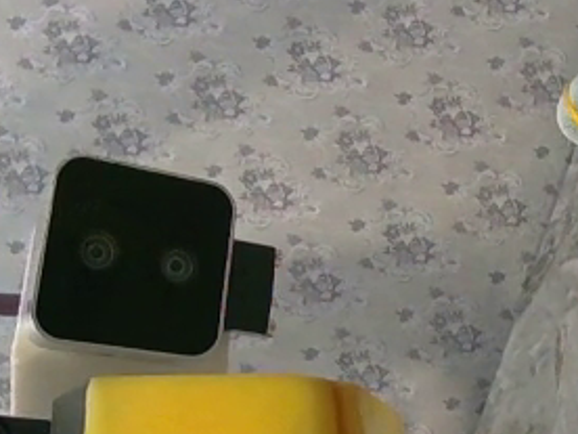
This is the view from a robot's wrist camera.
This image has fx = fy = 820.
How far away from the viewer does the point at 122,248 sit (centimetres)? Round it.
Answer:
Close to 19 centimetres.
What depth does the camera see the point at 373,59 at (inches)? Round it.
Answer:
It's 28 inches away.
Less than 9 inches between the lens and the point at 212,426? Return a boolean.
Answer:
true
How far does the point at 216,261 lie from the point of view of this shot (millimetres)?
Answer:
Maybe 193 millimetres.
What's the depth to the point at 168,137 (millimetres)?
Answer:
Roughly 695 millimetres.
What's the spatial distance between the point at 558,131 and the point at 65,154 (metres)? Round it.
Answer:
Around 0.42 metres.
